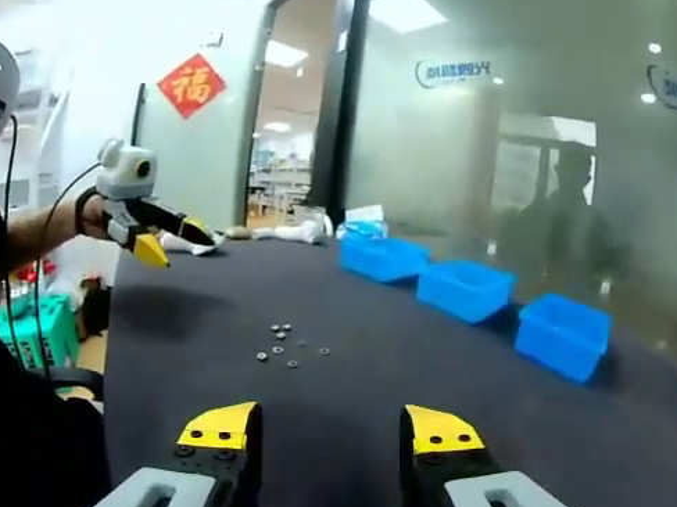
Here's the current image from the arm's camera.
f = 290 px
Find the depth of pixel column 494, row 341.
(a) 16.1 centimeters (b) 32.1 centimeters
b
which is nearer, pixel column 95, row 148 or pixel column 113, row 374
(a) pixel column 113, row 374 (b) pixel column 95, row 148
a
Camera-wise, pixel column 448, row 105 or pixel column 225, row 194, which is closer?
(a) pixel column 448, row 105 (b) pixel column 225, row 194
a
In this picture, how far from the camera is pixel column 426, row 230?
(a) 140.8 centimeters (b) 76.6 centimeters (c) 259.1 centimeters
b
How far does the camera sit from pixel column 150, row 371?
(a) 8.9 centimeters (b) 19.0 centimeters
b
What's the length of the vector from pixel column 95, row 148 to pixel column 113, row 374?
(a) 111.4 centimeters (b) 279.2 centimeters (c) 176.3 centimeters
c
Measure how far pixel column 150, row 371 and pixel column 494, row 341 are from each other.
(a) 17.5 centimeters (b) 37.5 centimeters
b
